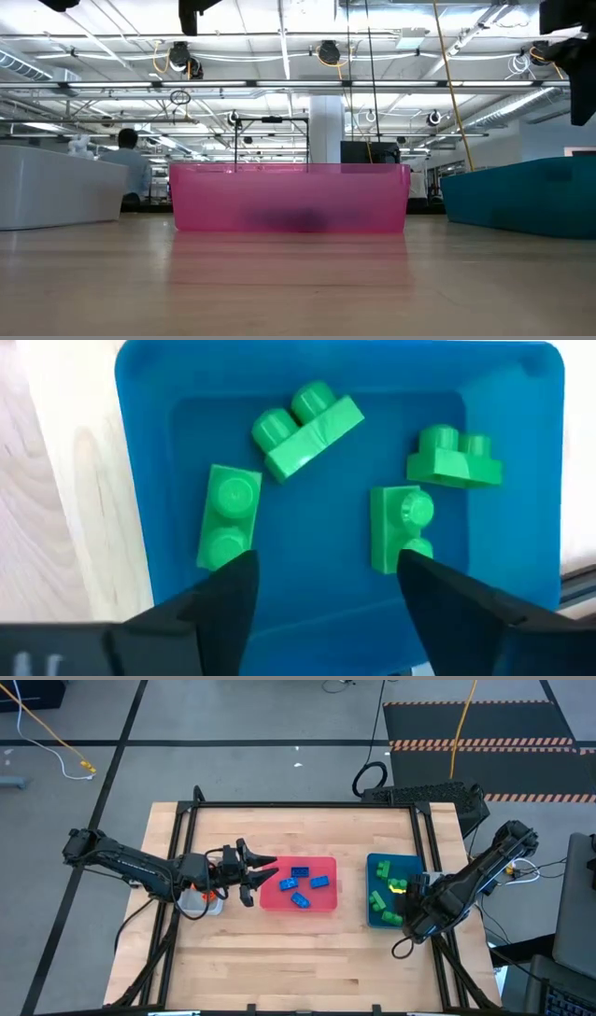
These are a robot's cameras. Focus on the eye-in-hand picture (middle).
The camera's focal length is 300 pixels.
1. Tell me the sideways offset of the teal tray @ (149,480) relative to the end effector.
9 centimetres to the left
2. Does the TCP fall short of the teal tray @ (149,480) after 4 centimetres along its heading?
Yes
